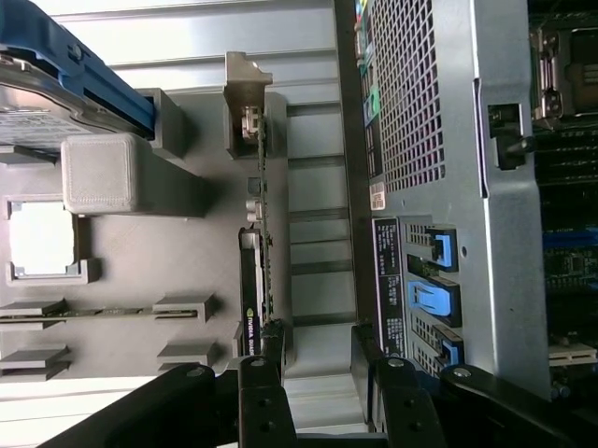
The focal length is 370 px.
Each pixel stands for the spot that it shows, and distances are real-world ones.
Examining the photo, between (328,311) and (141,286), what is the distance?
0.463 ft

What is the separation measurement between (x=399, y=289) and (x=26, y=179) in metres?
0.284

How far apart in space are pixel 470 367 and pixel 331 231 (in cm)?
17.6

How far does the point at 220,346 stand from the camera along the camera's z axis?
0.273 m

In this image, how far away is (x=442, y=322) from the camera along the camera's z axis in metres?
0.150

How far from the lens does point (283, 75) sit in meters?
0.275

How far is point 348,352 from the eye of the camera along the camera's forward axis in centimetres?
28.1

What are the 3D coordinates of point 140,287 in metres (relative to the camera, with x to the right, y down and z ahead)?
(-0.117, 0.044, 0.273)

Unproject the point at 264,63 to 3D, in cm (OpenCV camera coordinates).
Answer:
(-2.5, -12.4, 27.5)

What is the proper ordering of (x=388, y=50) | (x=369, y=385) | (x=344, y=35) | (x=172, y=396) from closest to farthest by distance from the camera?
(x=172, y=396) < (x=369, y=385) < (x=388, y=50) < (x=344, y=35)

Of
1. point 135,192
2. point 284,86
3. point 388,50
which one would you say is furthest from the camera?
point 284,86

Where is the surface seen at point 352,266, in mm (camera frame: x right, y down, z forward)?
(40, 27, 267)

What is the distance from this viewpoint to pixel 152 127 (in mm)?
232

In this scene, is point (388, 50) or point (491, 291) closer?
point (491, 291)

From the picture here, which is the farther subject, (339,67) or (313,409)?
(313,409)

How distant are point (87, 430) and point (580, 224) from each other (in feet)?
1.022

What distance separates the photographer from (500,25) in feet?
0.354

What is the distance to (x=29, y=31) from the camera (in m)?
0.120

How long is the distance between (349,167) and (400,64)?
0.093 m

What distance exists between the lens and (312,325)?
0.920 ft

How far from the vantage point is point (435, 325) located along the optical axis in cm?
15.5

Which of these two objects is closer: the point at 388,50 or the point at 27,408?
the point at 388,50

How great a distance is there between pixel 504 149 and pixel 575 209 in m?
0.204
